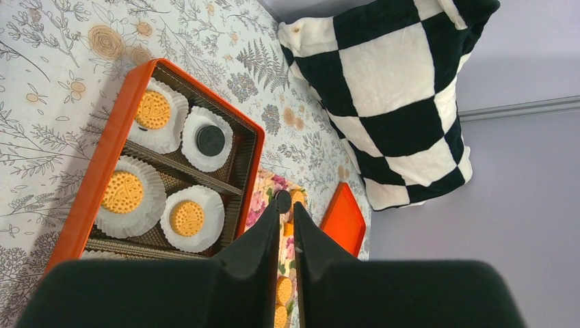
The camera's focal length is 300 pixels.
<question>whats the distance to the flowered tray located at (271, 182) from the gripper fingers
In cm, please.</question>
<answer>41.4 cm.</answer>
<question>Distance from the end of the fingers to the golden cookie located at (124, 191), please. In cm, please.</question>
<answer>26.2 cm.</answer>
<question>Depth reading at the orange cookie located at (188, 216) (cm)?</question>
<answer>40.0 cm.</answer>
<question>Where does the orange cookie located at (188, 216) sit laterally compared with the fingertips (cm)?</question>
<answer>13.9 cm to the left.</answer>
